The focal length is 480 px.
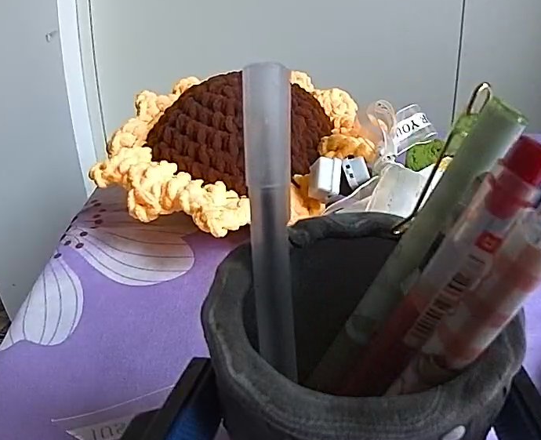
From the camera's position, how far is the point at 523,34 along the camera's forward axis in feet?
1.955

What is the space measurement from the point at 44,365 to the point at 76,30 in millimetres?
520

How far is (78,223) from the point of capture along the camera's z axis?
333 mm

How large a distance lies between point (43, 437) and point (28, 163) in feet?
1.780

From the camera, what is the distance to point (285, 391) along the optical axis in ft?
0.257

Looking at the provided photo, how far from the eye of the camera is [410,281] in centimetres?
9.3

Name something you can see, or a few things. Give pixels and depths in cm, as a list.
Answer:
- soft grey felt pen holder [360, 438]: 7.2 cm

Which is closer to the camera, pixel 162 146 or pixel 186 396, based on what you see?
pixel 186 396

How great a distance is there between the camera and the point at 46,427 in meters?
0.180

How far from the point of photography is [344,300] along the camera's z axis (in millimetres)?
129

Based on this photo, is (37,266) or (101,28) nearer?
(101,28)

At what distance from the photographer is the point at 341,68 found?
0.634 metres

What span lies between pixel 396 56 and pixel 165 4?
1.061 ft

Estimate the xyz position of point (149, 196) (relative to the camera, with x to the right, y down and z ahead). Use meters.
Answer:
(-0.071, -0.014, 0.275)

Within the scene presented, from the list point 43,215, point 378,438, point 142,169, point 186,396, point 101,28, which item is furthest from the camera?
point 43,215

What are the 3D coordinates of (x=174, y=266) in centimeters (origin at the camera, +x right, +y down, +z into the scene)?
(-5.9, 2.7, 28.6)

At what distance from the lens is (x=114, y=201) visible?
358 millimetres

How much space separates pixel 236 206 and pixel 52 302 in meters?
0.123
